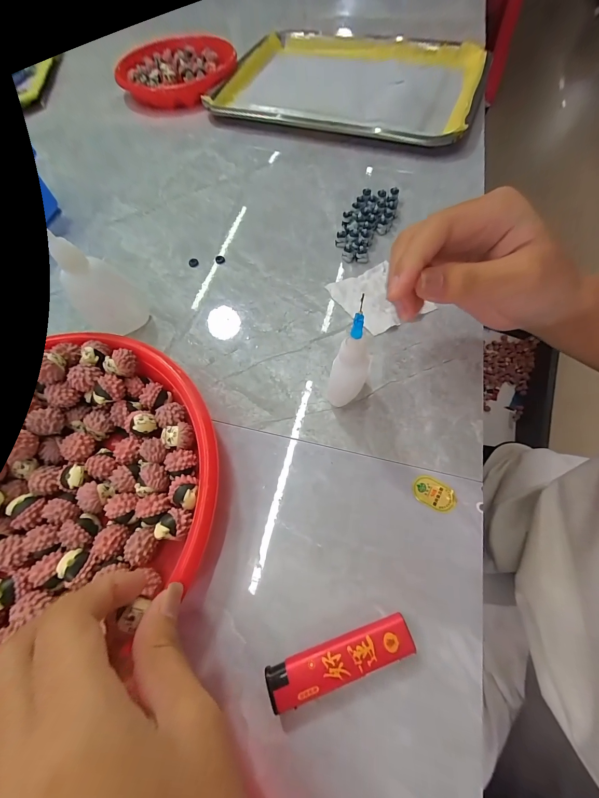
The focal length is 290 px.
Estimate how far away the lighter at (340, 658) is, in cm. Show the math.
Opposite edges: (268, 693), (409, 631)
Physical size ≈ 8.1 cm
Size in pixels = √((409 − 268)² + (693 − 631)²) = 154 px
Distance = focal length × physical size ÷ size in pixels = 290 × 8.1 ÷ 154 = 15.3 cm
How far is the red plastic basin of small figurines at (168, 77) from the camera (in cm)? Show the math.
Opposite edges: (113, 76), (237, 62)
Physical size ≈ 18.2 cm
Size in pixels = √((237 − 113)² + (76 − 62)²) = 125 px
Distance = focal length × physical size ÷ size in pixels = 290 × 18.2 ÷ 125 = 42.2 cm
